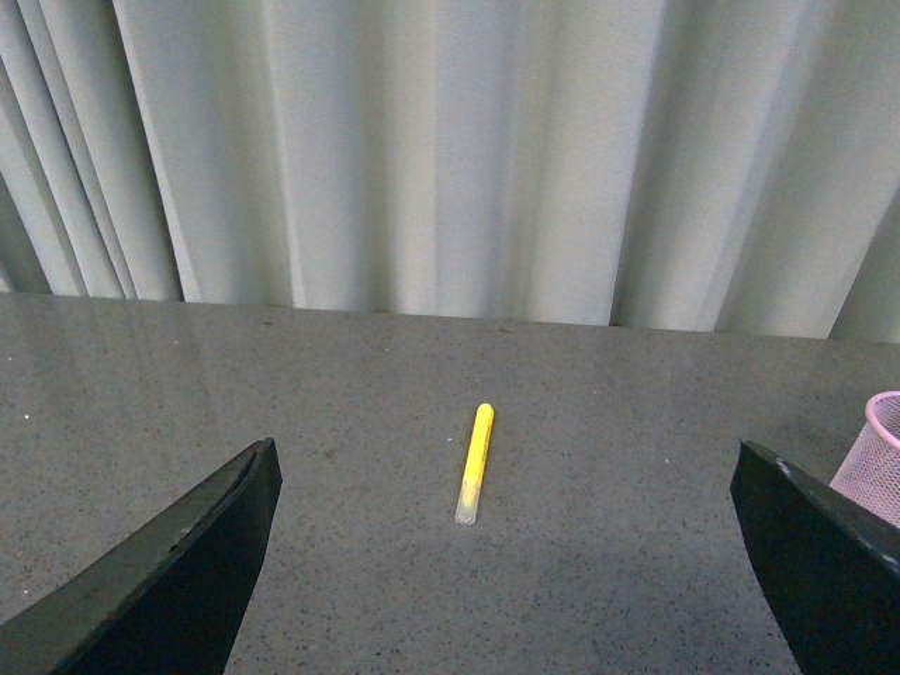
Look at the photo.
Do I correct left or right to get aligned with the pink cup? Answer: right
how much further does the gripper need to advance to be level with the yellow marker Answer: 27.7 centimeters
how far in front of the tool tip is the pink cup, along the approach Answer: 22.6 centimeters
